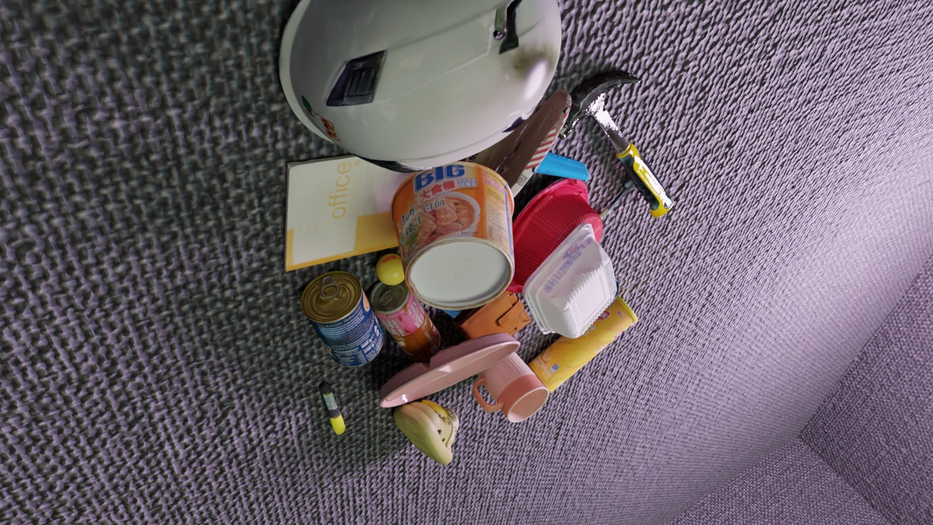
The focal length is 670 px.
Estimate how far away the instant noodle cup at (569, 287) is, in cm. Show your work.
Edge pixels: (607, 253), (537, 325)
Real size parallel to the image plane ≈ 14.2 cm
Size in pixels = sqrt((607 - 537)^2 + (325 - 253)^2) = 100 px
Depth = focal length * real size / size in pixels = 670 * 14.2 / 100 = 95.1 cm
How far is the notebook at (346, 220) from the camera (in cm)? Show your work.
Edge pixels: (286, 175), (408, 175)
Real size parallel to the image plane ≈ 14.3 cm
Size in pixels = 408 - 286 = 122 px
Depth = focal length * real size / size in pixels = 670 * 14.3 / 122 = 78.5 cm
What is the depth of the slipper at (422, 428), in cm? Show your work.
Edge pixels: (393, 413), (452, 453)
Real size parallel to the image plane ≈ 12.2 cm
Size in pixels = sqrt((452 - 393)^2 + (453 - 413)^2) = 71 px
Depth = focal length * real size / size in pixels = 670 * 12.2 / 71 = 115.1 cm
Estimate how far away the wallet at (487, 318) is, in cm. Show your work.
Edge pixels: (464, 334), (524, 305)
Real size parallel to the image plane ≈ 10.6 cm
Size in pixels = sqrt((524 - 464)^2 + (334 - 305)^2) = 67 px
Depth = focal length * real size / size in pixels = 670 * 10.6 / 67 = 106.0 cm
